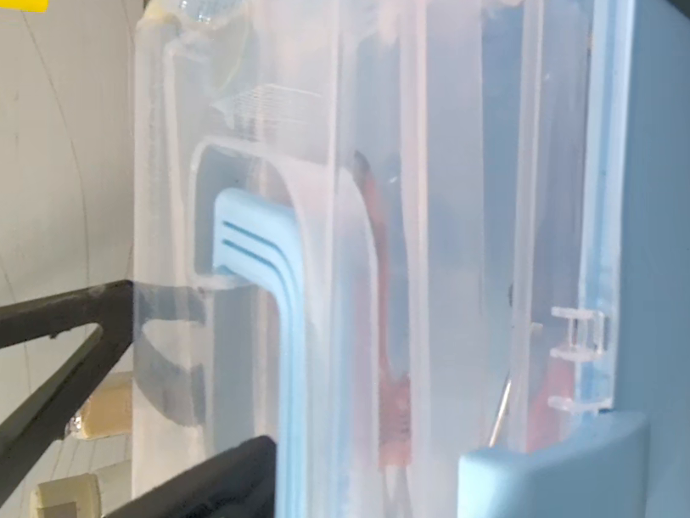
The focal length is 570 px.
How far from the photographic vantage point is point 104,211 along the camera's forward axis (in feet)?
2.431

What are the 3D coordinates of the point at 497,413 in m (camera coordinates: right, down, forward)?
(0.031, 0.029, 0.111)

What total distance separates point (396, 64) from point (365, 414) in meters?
0.060

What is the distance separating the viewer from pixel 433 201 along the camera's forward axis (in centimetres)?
10.6

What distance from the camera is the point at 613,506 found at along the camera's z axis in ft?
0.293

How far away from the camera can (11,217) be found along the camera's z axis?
2.300 feet

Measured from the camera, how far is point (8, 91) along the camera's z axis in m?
0.695

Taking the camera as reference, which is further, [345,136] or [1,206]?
[1,206]

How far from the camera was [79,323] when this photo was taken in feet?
0.730

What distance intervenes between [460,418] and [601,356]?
0.104ft

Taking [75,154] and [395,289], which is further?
[75,154]

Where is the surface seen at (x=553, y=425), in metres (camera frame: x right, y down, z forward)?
(0.043, 0.032, 0.109)

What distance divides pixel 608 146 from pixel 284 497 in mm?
104

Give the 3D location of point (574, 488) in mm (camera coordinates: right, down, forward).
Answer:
(37, 34, 84)

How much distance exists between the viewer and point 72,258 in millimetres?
729

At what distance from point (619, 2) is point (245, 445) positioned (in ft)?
0.409

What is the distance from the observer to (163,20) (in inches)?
6.53

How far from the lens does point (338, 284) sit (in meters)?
0.107

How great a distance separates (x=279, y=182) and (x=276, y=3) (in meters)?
0.033

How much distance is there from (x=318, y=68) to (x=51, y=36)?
2.257 feet

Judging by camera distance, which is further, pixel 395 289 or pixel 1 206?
pixel 1 206
